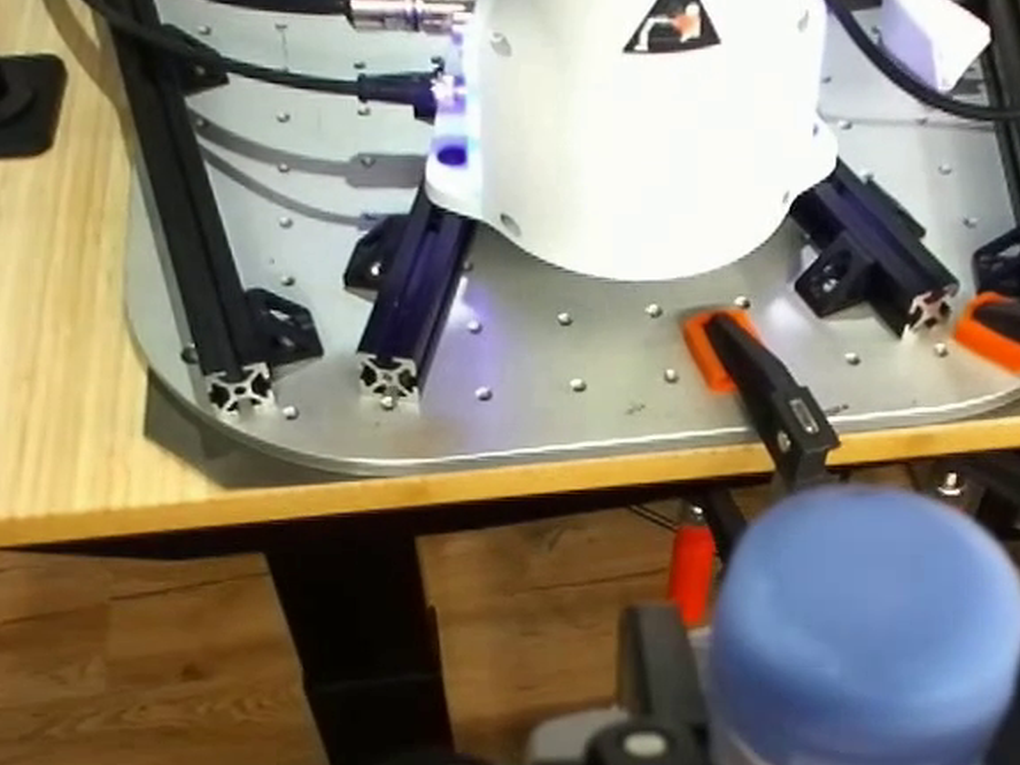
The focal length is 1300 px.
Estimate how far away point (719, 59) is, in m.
0.486
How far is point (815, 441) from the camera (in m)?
0.492
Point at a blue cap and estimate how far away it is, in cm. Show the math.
Position in the image: (872, 592)
Edge pixels: (716, 606), (1015, 680)
Apparent span = sqrt((1015 - 716)^2 + (680 - 606)^2) = 308 px
Real span ≈ 3.5 cm
Depth = focal length * real span / apparent span = 1300 * 3.5 / 308 = 14.8 cm
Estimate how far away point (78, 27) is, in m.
0.698
